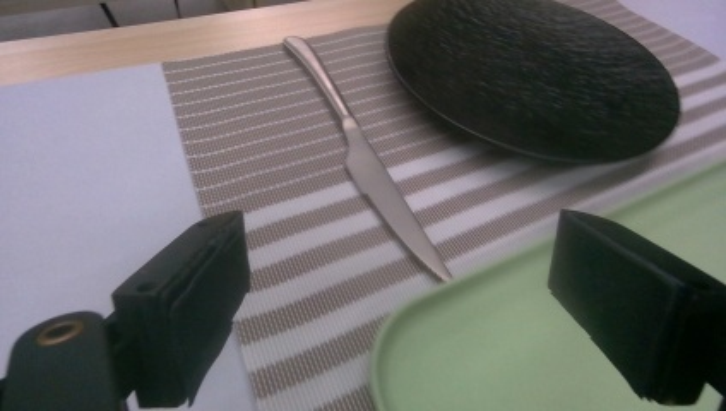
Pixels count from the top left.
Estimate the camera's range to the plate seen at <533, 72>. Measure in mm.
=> About 279 mm.
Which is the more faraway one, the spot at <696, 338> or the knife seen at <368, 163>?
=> The knife seen at <368, 163>.
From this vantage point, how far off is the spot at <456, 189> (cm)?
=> About 21.8 cm.
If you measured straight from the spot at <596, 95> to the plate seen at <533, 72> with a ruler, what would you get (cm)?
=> About 4.7 cm.
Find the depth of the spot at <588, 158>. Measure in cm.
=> About 21.3 cm.
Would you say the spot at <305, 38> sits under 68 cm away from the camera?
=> Yes.
